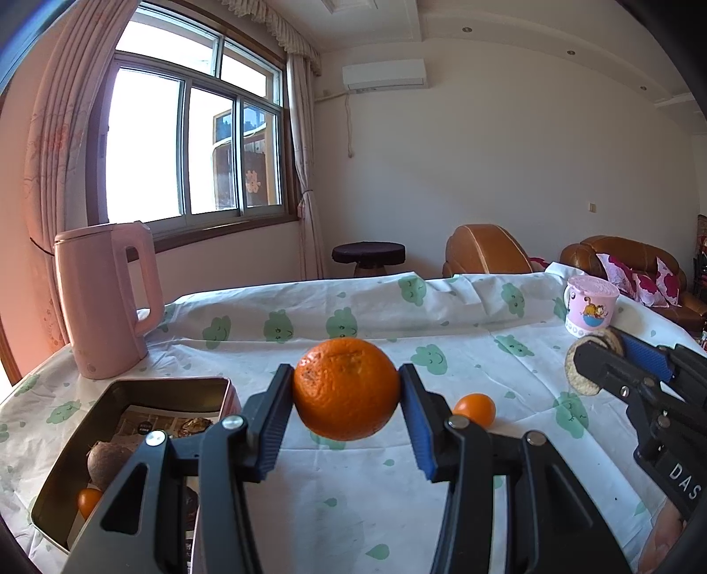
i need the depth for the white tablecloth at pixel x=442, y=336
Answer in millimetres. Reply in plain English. The depth of the white tablecloth at pixel x=442, y=336 is 370 mm.
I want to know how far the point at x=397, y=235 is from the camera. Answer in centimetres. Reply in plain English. Measured from the camera, the point at x=397, y=235 is 247.0 cm away.
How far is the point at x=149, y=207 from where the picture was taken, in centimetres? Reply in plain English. The estimated depth of the point at x=149, y=207 from the camera is 103.0 cm.
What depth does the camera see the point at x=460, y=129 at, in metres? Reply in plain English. The camera sees the point at x=460, y=129 at a depth of 1.964 m.
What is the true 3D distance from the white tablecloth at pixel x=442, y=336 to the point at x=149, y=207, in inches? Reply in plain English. The actual distance between the white tablecloth at pixel x=442, y=336 and the point at x=149, y=207 is close to 55.3 in.
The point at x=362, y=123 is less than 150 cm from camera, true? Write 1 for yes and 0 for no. 0
